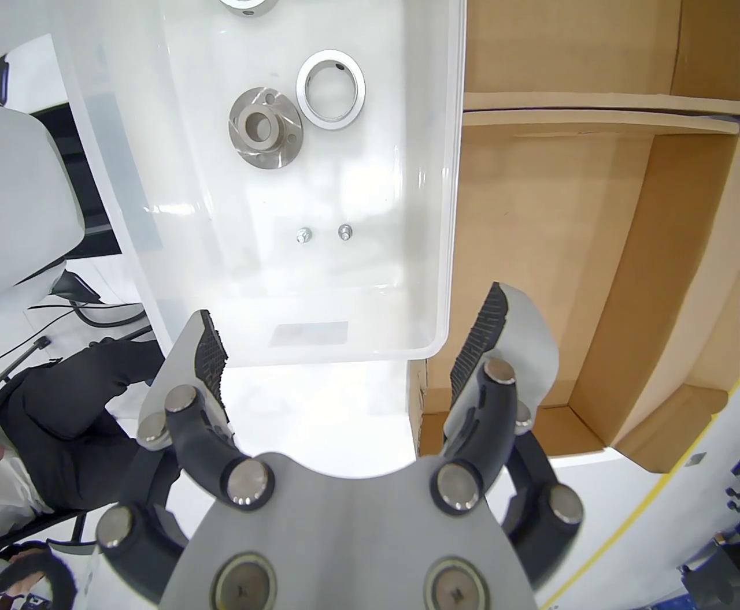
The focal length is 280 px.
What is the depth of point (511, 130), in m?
0.184
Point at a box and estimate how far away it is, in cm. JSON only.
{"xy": [549, 244], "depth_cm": 25.0}
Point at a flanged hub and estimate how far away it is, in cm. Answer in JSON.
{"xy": [239, 130], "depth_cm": 19.6}
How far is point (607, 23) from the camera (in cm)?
17.4
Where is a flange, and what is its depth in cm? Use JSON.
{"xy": [264, 127], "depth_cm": 20.1}
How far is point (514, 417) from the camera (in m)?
0.072
